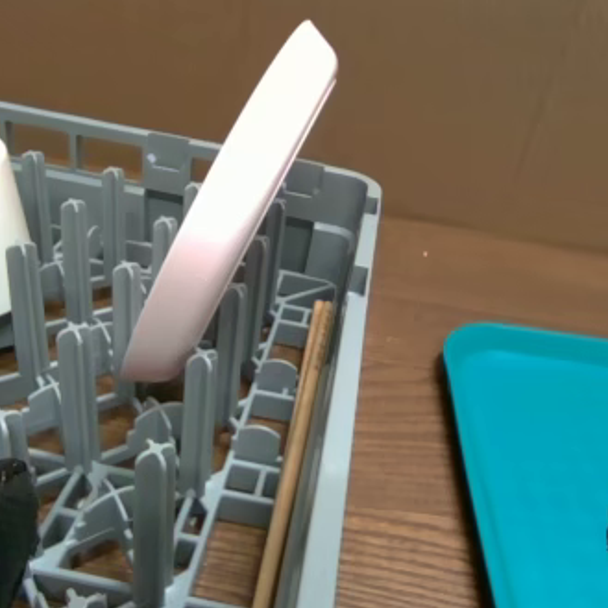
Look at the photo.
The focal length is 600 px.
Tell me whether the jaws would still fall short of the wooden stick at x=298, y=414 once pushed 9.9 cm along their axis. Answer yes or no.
yes
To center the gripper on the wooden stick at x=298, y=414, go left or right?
left
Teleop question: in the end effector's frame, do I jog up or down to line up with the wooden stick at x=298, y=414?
down
